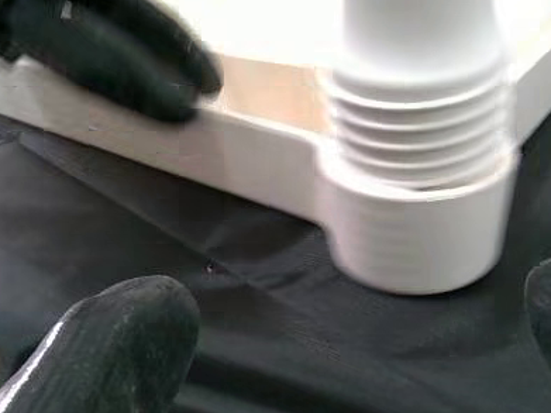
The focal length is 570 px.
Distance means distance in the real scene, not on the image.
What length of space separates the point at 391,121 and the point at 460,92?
1.9 centimetres

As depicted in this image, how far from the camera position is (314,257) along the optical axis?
19.7 cm

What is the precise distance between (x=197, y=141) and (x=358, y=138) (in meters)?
0.096

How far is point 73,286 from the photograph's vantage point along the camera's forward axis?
203 millimetres

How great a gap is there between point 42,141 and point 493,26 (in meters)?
0.241

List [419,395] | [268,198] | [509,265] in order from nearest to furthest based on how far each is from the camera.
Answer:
[419,395] < [509,265] < [268,198]

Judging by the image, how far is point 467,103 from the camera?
145mm

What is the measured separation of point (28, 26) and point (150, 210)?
0.258ft

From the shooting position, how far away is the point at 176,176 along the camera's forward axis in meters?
0.258

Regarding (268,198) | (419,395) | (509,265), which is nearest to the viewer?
(419,395)

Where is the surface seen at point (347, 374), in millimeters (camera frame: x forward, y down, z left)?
(146, 44, -19)

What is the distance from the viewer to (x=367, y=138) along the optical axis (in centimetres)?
15.7

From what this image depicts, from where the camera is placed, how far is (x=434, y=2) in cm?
13.6

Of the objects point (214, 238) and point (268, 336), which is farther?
point (214, 238)

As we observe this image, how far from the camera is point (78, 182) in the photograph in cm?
26.6

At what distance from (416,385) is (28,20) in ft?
0.559

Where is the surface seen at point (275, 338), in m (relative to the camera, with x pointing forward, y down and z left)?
(0.161, 0.038, 0.000)

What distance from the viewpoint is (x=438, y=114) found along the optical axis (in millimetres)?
146

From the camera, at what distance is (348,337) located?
0.524 ft

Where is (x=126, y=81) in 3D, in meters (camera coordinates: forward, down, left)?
(0.201, -0.043, 0.051)

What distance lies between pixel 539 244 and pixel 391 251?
2.13 inches

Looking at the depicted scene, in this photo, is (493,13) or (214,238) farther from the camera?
(214,238)

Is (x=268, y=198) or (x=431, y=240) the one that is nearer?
(x=431, y=240)
